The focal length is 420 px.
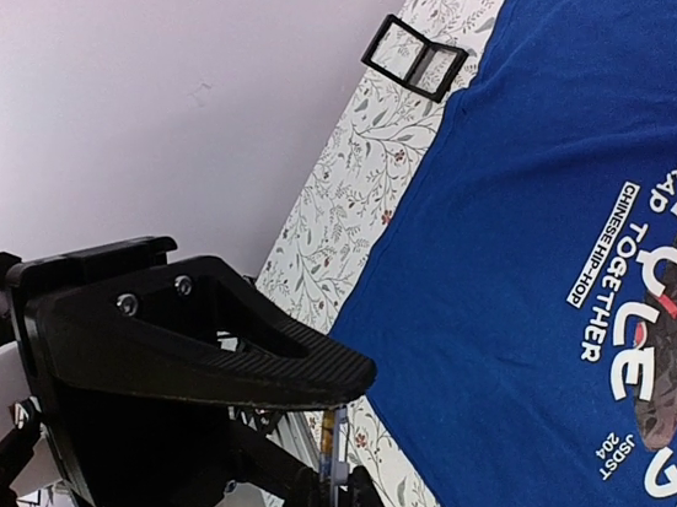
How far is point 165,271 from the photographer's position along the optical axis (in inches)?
4.56

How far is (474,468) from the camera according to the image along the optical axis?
273 millimetres

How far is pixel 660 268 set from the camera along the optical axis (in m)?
0.206

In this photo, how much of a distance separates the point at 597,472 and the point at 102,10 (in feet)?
2.418

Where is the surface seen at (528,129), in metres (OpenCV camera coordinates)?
(0.162, -0.106, 0.321)

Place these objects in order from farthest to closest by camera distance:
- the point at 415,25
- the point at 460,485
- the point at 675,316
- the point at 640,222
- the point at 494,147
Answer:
the point at 415,25, the point at 494,147, the point at 460,485, the point at 640,222, the point at 675,316

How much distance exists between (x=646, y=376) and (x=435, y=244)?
0.223m

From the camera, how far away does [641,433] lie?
184 mm

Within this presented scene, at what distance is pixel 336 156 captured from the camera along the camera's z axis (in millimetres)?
599

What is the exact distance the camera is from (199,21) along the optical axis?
0.526 meters

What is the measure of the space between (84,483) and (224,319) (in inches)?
2.67

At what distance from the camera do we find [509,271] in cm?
30.6

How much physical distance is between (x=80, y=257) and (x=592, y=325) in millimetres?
278

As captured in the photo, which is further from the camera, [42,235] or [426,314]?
[42,235]

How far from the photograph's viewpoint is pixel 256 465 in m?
0.127

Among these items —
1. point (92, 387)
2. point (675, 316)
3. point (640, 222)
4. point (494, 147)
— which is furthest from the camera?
point (494, 147)

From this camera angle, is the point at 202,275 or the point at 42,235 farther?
the point at 42,235

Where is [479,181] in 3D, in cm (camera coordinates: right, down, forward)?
(12.5, -6.5, 35.5)

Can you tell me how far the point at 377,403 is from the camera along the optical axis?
380mm

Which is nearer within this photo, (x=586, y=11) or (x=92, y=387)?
(x=92, y=387)

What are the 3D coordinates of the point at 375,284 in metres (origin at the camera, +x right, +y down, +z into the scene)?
(0.039, 0.032, 0.438)

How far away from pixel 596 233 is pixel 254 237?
0.582 metres

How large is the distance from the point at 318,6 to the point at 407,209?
1.258 ft
